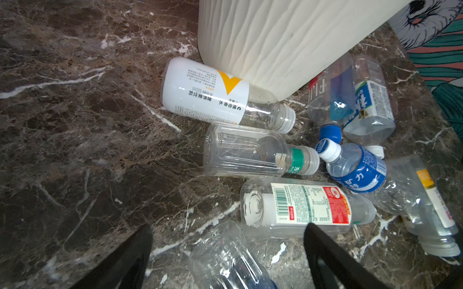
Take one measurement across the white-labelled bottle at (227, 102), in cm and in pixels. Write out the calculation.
Actual span ≈ 18.5 cm
Edges: (162, 79), (292, 126)
Span in the image = sqrt((292 - 162)^2 + (126 - 79)^2) = 138 px
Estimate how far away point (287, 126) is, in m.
0.242
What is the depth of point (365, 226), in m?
0.276
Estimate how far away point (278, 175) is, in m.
0.207
